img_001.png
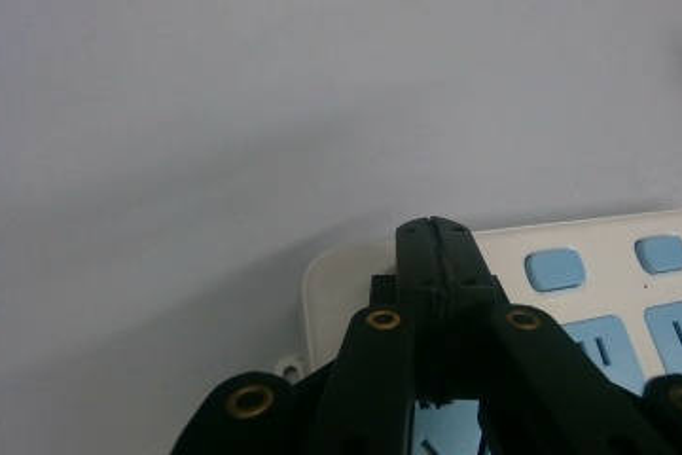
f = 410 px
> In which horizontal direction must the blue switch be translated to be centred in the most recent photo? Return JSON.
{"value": "left"}
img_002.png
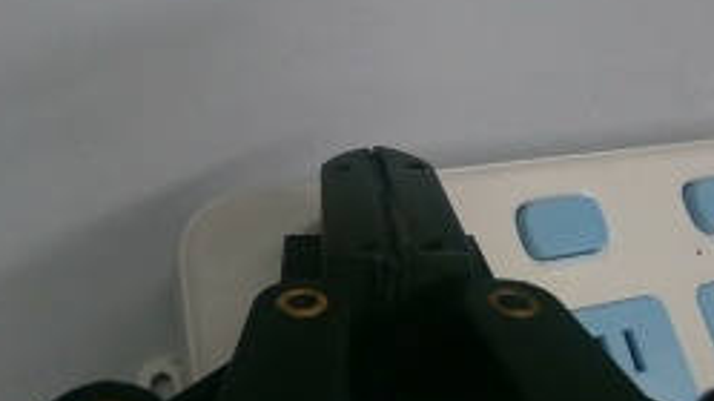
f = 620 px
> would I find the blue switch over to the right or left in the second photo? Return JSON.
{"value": "right"}
